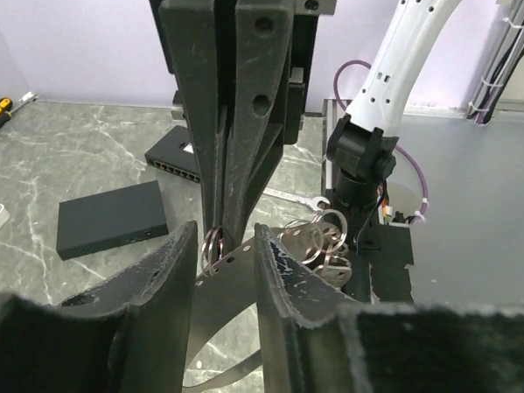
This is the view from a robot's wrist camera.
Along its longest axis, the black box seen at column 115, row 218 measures 0.158 metres.
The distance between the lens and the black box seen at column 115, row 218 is 0.570 metres.
